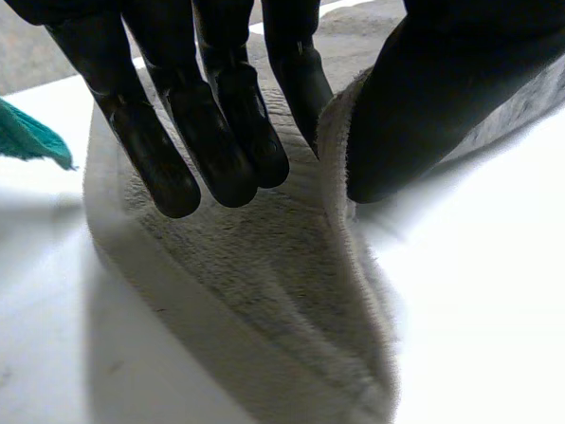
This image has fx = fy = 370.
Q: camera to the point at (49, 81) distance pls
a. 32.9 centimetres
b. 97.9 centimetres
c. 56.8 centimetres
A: c.
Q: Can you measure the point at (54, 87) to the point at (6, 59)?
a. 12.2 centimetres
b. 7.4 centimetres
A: b.
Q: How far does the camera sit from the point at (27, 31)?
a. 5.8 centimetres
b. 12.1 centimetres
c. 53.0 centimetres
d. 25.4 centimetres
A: c.
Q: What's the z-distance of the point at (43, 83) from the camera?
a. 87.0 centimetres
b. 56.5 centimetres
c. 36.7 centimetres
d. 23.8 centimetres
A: b.
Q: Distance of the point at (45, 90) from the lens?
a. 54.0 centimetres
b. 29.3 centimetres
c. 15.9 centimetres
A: a.
